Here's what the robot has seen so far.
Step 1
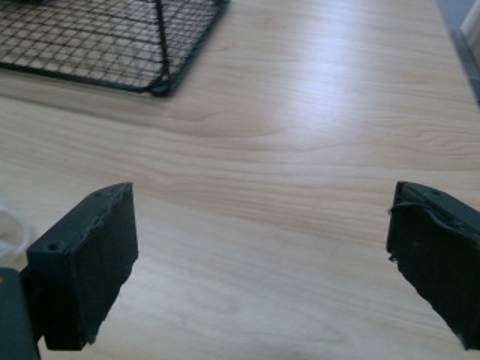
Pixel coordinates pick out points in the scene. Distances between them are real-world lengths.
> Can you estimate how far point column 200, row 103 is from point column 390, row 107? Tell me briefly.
Around 0.150 m, point to point.
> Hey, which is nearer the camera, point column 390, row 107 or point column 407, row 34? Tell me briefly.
Closer: point column 390, row 107
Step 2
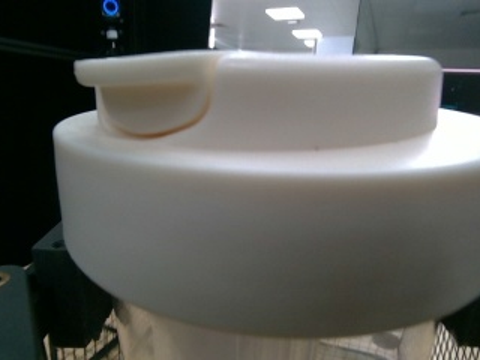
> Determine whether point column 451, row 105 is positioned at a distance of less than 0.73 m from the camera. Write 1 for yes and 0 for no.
0
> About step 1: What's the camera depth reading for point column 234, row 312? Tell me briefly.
Approximately 0.150 m.
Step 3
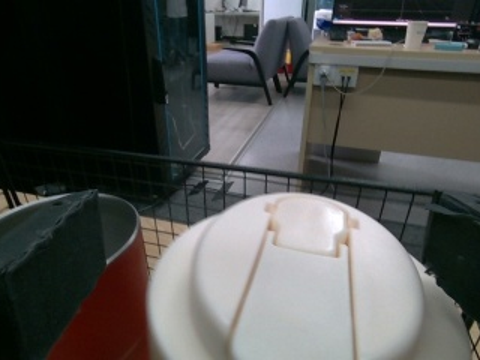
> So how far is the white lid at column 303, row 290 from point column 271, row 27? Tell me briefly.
I'd say 3.343 m.
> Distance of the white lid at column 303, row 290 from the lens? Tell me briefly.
0.077 m from the camera.
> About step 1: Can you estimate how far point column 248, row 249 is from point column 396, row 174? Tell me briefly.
I'd say 0.113 m.
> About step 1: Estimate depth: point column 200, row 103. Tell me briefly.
Depth: 0.248 m.
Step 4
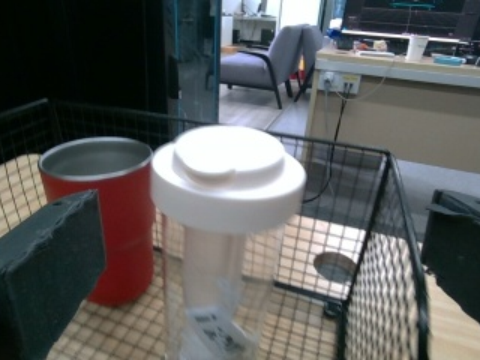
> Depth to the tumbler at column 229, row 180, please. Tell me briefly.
It's 0.150 m away.
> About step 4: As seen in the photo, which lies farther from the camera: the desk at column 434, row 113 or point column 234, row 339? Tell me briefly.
That would be the desk at column 434, row 113.
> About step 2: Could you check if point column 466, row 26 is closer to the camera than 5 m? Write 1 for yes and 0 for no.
1
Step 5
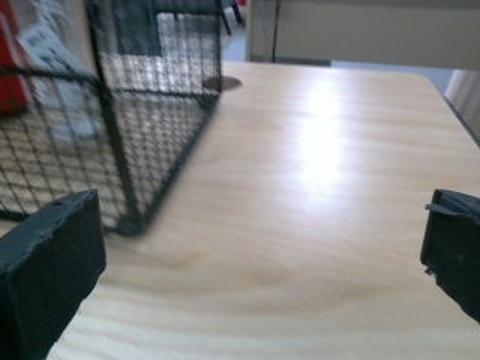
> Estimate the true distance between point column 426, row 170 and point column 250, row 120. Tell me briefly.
Close to 0.159 m.
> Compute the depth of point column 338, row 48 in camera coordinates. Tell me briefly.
About 1.466 m from the camera.
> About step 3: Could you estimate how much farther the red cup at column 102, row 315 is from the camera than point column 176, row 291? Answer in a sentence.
The red cup at column 102, row 315 is farther by 0.066 m.
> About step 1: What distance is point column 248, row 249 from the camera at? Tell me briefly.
0.171 m or so.
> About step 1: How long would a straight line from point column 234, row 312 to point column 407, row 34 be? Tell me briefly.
Just about 0.345 m.
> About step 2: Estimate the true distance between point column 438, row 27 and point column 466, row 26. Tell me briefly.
~0.226 m
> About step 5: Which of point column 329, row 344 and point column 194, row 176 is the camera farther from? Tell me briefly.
It's point column 194, row 176.
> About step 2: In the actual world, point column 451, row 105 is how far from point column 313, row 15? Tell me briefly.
approx 1.710 m
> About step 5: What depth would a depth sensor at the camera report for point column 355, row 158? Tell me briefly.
Close to 0.271 m.
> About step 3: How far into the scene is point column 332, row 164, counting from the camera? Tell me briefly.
1.907 m or so.
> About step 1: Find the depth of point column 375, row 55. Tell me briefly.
About 0.316 m.
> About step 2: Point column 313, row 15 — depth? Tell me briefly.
Roughly 2.985 m from the viewpoint.
